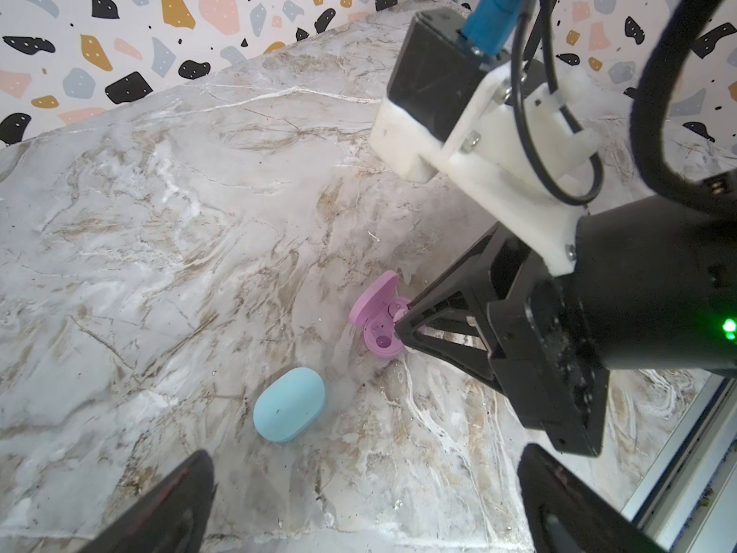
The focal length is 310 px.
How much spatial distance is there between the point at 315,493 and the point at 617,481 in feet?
0.79

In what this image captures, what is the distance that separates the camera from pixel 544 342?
0.10m

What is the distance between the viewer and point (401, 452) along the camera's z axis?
24.6 centimetres

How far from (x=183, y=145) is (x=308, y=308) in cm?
29.1

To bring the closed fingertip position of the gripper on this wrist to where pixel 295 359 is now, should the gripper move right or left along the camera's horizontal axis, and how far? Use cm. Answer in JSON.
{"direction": "left", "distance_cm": 6.6}

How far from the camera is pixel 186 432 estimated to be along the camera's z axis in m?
0.25

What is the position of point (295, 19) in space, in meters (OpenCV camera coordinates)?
(-0.129, -0.417, 0.559)

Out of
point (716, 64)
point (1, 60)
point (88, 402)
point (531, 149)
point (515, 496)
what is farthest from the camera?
point (716, 64)

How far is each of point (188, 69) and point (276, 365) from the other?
48.8 centimetres

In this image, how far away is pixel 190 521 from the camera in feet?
0.26

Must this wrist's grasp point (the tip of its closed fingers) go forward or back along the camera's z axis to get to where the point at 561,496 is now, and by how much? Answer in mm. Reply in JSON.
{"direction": "back", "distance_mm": 21}

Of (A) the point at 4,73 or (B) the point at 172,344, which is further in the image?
(A) the point at 4,73

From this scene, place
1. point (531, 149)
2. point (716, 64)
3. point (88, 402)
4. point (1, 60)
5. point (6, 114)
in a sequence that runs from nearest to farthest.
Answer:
1. point (531, 149)
2. point (88, 402)
3. point (1, 60)
4. point (6, 114)
5. point (716, 64)

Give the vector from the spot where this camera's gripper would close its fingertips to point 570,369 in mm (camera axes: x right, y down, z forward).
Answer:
(71, -25, 14)

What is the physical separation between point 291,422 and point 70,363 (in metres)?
0.21

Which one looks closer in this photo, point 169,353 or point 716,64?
point 169,353

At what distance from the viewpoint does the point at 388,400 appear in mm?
265

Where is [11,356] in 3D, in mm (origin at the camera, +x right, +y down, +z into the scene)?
(-323, 68, 271)

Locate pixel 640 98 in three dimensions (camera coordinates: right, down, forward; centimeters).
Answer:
(5.8, -3.5, 6.8)

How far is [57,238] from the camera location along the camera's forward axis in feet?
1.10

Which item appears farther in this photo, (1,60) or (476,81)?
(1,60)

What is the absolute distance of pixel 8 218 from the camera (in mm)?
347

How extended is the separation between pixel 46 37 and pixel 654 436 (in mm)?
765

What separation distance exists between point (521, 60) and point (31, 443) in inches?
15.57

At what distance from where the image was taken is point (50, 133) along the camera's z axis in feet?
1.38

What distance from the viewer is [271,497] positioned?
0.746 ft

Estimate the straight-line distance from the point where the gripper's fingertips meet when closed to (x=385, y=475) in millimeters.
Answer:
172
